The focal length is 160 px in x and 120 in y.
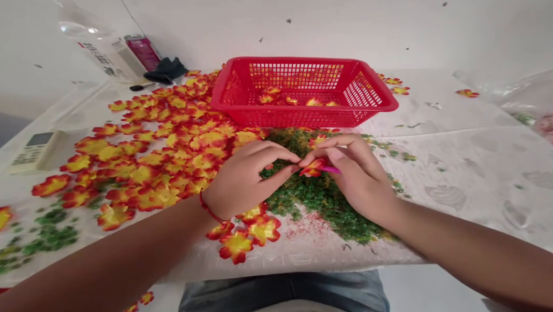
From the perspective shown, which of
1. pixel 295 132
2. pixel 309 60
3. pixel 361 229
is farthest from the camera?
pixel 309 60

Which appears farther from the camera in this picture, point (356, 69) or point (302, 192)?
point (356, 69)

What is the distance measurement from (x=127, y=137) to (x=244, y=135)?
0.845ft

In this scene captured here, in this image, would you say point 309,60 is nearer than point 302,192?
No

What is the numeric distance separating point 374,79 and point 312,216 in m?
0.384

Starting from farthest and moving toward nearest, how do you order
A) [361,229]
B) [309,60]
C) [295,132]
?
[309,60]
[295,132]
[361,229]

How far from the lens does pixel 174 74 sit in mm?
490

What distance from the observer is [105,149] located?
12.61 inches

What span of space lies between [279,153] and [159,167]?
23.9 cm

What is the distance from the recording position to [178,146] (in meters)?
0.326

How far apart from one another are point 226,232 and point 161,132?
0.999 feet

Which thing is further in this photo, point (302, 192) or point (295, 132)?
point (295, 132)

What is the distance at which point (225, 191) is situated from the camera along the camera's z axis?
198mm

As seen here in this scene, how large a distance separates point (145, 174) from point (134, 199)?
5.3cm

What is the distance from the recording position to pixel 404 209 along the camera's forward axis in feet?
0.628

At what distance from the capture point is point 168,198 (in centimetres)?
26.8

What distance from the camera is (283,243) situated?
0.782ft

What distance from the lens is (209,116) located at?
0.339 m

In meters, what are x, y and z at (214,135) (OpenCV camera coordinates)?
(-0.112, -0.050, 0.292)

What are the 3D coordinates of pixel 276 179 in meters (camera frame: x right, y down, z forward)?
(0.000, 0.041, 0.215)

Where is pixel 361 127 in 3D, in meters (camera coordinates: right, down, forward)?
(0.205, -0.090, 0.391)

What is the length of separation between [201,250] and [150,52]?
0.640 meters

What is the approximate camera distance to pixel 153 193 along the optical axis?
0.270m
